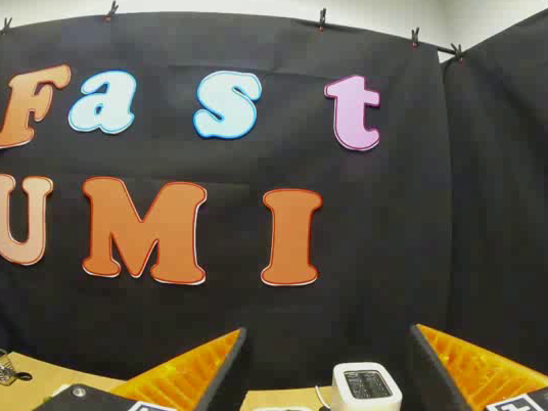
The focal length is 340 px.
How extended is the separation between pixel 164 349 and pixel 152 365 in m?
0.07

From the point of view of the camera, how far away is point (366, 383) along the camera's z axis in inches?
20.97

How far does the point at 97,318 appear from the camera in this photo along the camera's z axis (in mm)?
738

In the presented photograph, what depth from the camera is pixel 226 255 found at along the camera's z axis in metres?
0.83

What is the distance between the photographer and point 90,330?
73.0 cm

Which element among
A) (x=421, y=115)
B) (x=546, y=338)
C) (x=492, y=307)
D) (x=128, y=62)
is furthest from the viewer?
(x=421, y=115)

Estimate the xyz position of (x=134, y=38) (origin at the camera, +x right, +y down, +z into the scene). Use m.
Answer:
(-0.462, -0.575, 0.836)

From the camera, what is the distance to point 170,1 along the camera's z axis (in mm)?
1232

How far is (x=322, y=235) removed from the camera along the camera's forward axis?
880 mm

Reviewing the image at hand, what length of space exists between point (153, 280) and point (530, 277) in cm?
95.1

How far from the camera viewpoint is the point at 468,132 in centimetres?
89.6

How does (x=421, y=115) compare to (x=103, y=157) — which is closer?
(x=103, y=157)

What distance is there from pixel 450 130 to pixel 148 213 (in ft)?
3.23

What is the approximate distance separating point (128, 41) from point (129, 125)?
0.34 meters

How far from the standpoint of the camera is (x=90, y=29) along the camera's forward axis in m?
0.81

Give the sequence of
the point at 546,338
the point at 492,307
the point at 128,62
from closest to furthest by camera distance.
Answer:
the point at 546,338 < the point at 492,307 < the point at 128,62

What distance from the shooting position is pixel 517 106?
2.342 feet

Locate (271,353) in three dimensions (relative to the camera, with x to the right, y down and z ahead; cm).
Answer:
(-2.1, 46.0, 82.0)

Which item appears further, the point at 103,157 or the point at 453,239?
the point at 453,239

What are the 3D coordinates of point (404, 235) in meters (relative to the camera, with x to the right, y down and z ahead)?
(0.376, 0.103, 0.896)

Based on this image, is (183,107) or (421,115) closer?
(183,107)

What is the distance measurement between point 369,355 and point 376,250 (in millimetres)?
367

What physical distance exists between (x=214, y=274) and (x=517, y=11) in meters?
1.76
